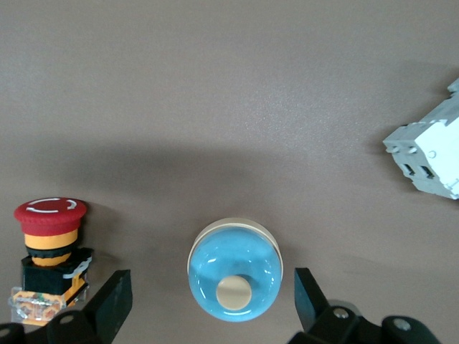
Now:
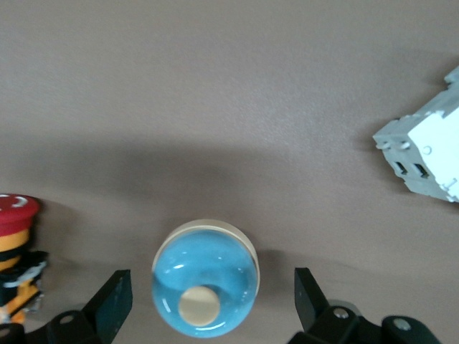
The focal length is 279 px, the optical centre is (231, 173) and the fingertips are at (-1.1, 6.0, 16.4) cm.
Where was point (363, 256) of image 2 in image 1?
[375, 249]
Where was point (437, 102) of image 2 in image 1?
[441, 110]
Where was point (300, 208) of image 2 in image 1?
[318, 207]
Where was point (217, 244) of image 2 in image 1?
[245, 239]
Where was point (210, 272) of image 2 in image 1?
[242, 264]
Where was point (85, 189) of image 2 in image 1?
[126, 192]
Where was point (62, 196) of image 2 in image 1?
[106, 198]
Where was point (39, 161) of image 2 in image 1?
[85, 168]
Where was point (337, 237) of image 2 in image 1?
[351, 232]
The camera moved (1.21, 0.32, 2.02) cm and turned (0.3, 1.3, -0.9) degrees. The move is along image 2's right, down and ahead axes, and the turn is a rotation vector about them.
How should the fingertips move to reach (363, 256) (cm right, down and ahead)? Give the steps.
In image 1: (375, 249)
Lens distortion: small
With the camera's turn undone = (375, 249) rotated by (-0.3, -1.3, 0.9) degrees = (366, 252)
Disparity in y = 252 - 256 = -4 px, too small to triangulate
Depth ≈ 17.0 cm
Right of the camera ≈ 8.2 cm
Down from the camera ≈ 5.1 cm
From the fingertips = (right, down, depth) - fingertips = (8.2, 5.1, 17.0) - (-1.1, 6.0, 16.4) = (9.3, -0.9, 0.6) cm
Between the fingers? no
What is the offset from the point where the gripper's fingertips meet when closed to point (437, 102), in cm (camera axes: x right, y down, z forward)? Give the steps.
In image 1: (441, 110)
Lens distortion: small
With the camera's turn undone = (441, 110) rotated by (-0.3, -1.3, 0.9) degrees = (432, 116)
Disparity in y = 116 - 102 = 14 px
Pixels from centre = 116 - 173 = -57 px
Depth = (focal length * move down - pixels from centre * move ahead) / disparity = (279 * 0.32 - (-57) * 2.02) / 14 = (89.28 - (-115.14)) / 14 = 204.42 / 14 = 14.6 cm
Right of the camera ≈ 11.0 cm
Down from the camera ≈ -3.7 cm
From the fingertips = (right, down, depth) - fingertips = (11.0, -3.7, 14.6) - (-1.1, 6.0, 16.4) = (12.1, -9.7, -1.8) cm
Between the fingers? no
